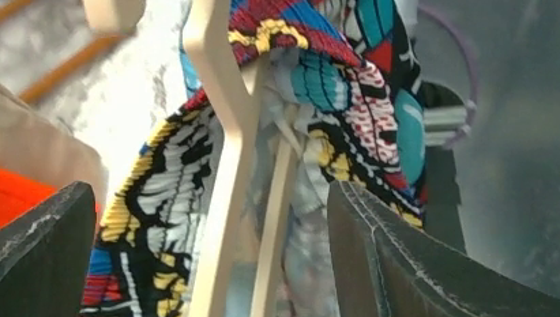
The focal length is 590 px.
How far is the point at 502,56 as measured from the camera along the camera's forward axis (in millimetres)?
693

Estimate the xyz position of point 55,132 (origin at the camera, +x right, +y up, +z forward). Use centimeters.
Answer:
(-21.6, 2.5, 55.2)

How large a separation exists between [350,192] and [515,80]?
600 millimetres

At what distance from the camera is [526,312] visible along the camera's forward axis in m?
0.070

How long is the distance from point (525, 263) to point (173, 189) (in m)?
0.420

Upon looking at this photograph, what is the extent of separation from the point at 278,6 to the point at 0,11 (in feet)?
2.315

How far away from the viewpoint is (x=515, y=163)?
0.616 m

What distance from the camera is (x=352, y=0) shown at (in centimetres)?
34.2

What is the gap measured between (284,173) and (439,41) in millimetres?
509

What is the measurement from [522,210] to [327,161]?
0.369 meters

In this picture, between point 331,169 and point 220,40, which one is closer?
point 220,40

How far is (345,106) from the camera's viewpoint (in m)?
0.262

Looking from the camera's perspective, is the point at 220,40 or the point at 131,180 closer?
the point at 220,40

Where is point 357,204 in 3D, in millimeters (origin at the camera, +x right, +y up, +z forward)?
(16, -9, 125)

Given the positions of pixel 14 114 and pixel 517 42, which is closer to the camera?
pixel 14 114

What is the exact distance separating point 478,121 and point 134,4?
1.908ft

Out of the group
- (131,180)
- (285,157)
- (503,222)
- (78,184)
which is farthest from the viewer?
(503,222)

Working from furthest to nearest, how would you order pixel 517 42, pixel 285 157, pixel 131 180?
pixel 517 42 → pixel 285 157 → pixel 131 180

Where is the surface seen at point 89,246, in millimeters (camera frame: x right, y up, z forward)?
(-45, -21, 137)

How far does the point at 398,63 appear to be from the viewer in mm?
373

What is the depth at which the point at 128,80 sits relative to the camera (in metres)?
0.732

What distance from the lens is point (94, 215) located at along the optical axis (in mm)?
144

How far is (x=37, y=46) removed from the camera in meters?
0.774
